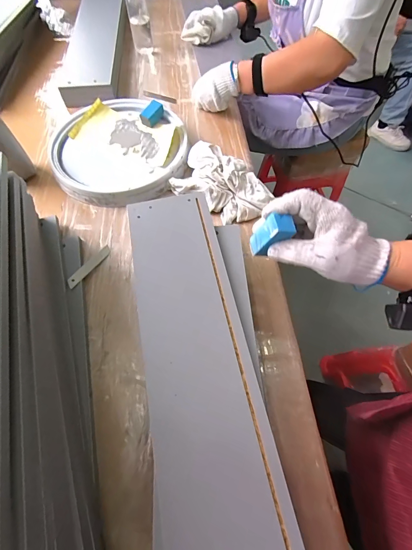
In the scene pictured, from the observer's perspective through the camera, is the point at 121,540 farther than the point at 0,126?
No

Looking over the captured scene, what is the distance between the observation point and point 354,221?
0.935 feet

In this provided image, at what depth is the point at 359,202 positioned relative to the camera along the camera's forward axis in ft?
5.42

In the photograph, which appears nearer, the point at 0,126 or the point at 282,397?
the point at 282,397

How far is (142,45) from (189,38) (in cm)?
14.9

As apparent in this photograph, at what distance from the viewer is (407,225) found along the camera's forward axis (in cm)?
162.6

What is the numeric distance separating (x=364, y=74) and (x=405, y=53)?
130.0cm

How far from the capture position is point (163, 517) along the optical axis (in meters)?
0.27

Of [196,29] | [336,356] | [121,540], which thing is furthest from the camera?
[336,356]

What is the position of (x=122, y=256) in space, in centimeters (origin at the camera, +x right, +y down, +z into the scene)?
(-15.6, -3.5, 50.7)

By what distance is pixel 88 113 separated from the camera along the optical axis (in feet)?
2.12

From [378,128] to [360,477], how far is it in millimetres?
2108

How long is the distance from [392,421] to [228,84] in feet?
2.47

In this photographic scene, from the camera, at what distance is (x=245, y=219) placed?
20.63 inches

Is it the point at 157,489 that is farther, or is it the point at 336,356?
the point at 336,356

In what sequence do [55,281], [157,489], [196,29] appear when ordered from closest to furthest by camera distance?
[157,489] → [55,281] → [196,29]

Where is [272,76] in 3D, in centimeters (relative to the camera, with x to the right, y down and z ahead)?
(14.2, -42.3, 58.3)

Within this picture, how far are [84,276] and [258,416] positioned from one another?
0.35 metres

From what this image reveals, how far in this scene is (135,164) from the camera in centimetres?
58.5

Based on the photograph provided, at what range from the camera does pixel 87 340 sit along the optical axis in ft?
1.42

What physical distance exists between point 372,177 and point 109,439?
6.324 ft

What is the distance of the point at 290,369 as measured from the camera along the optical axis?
407 mm

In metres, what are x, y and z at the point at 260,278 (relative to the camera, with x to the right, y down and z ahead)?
(0.094, 0.006, 0.475)
